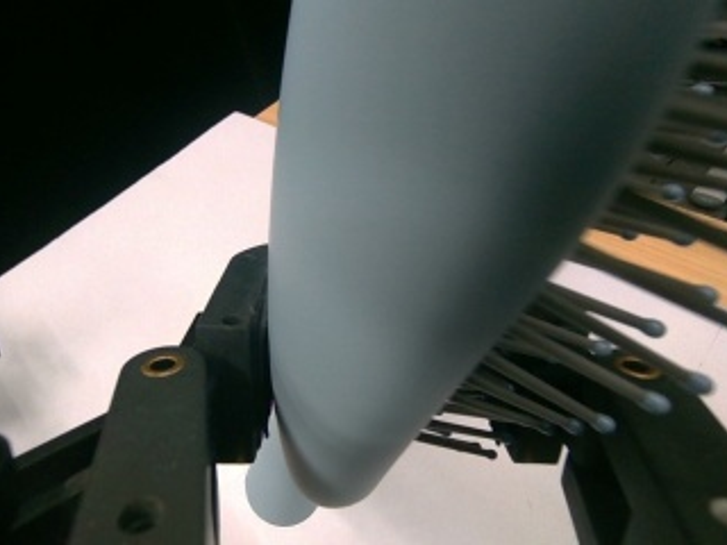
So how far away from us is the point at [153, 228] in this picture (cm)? ~47.3 centimetres
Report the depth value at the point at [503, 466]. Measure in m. ~0.284 metres
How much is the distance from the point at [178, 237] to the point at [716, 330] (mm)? ~425 millimetres
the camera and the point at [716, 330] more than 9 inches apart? yes
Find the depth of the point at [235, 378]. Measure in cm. ~7.6 centimetres
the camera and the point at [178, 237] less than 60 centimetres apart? yes
